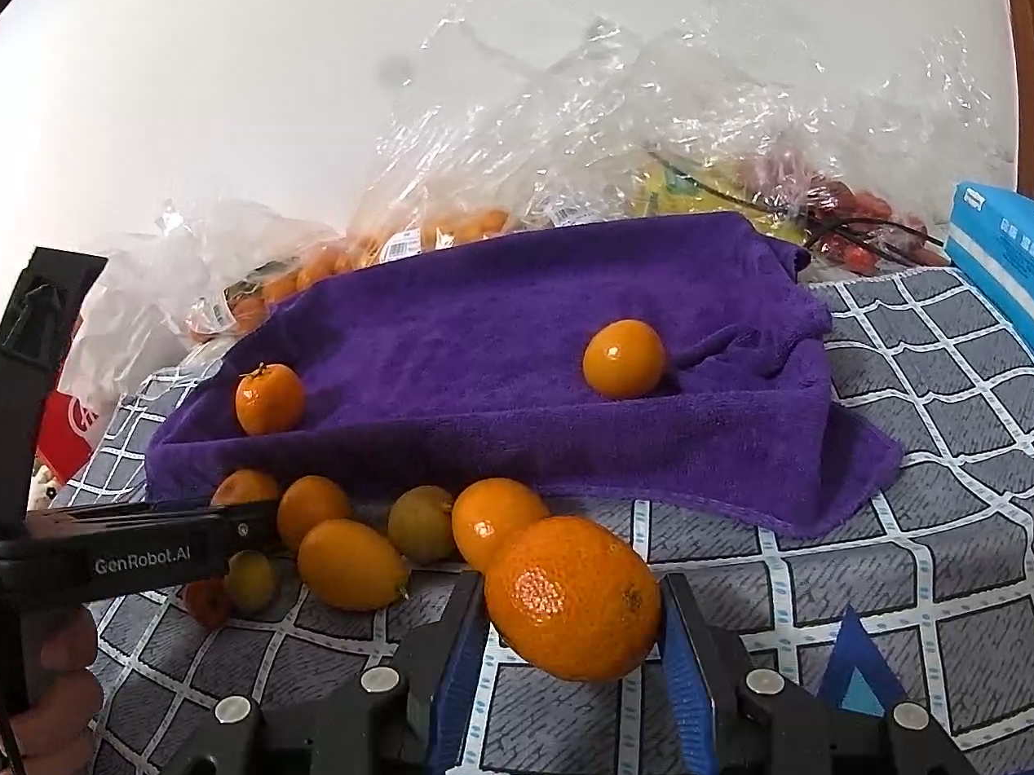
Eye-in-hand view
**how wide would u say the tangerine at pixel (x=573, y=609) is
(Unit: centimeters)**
In reality, the tangerine at pixel (x=573, y=609) is 4.2 centimeters wide.

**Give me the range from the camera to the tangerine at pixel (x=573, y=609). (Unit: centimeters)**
The tangerine at pixel (x=573, y=609) has a depth from the camera of 10.0 centimeters.

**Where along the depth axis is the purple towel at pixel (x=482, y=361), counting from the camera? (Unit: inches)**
The purple towel at pixel (x=482, y=361) lies at roughly 10.3 inches from the camera.

